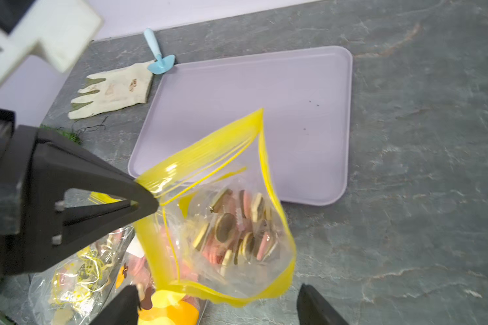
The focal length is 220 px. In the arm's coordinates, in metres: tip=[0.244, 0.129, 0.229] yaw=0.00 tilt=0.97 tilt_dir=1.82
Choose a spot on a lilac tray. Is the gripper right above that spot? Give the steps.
Lilac tray: pixel (298, 84)
Going straight down, the gripper lands at: (274, 296)
Gap right in the image ≈ 0.076 m
Gap up in the image ≈ 0.309 m
Image right, in the arm's axes = (cos(yaw), sin(yaw)) = (cos(0.00), sin(0.00)) = (1.000, 0.000)
Image up, in the arm's axes = (-sin(yaw), cos(yaw)) = (0.000, 1.000)
Move = gap right * image right + gap up * image up = 0.076 * (1.000, 0.000) + 0.309 * (0.000, 1.000) = (0.076, 0.309) m
Goal = tip + move = (0.244, 0.129) + (0.076, 0.309) = (0.320, 0.438) m
Length of the move = sqrt(0.076^2 + 0.309^2) = 0.318 m
Lined up (within 0.02 m)? 0.318 >= 0.02, so no
